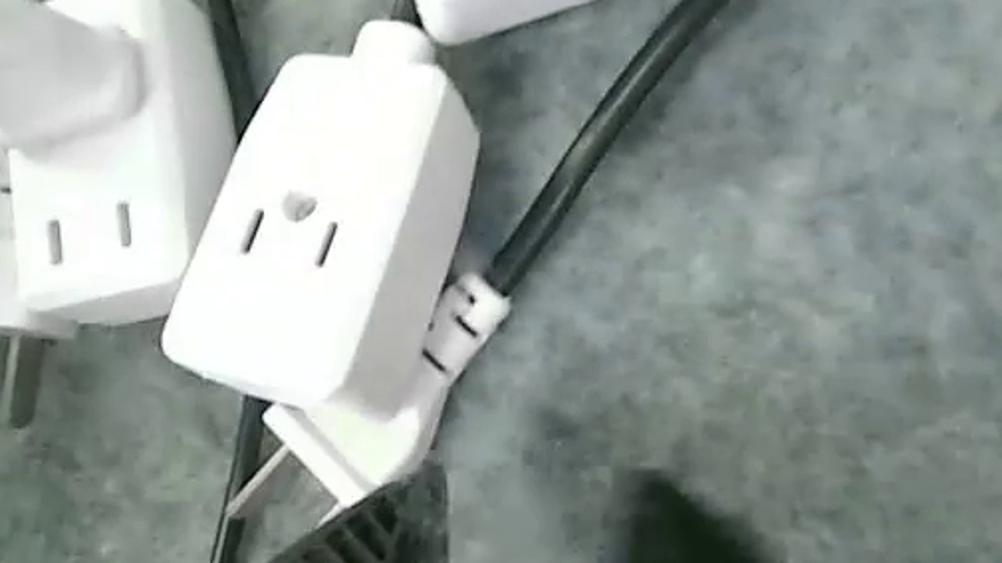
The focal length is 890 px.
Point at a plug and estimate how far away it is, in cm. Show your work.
Location: (306, 304)
Edge pixels: (271, 399), (417, 33)
Span in the image = sqrt((417 - 271)^2 + (399 - 33)^2) = 394 px
True span ≈ 5.5 cm
Depth = focal length * true span / span in the image = 890 * 5.5 / 394 = 12.4 cm
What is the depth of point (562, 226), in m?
0.138
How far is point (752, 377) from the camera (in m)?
0.132
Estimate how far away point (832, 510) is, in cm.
12.9
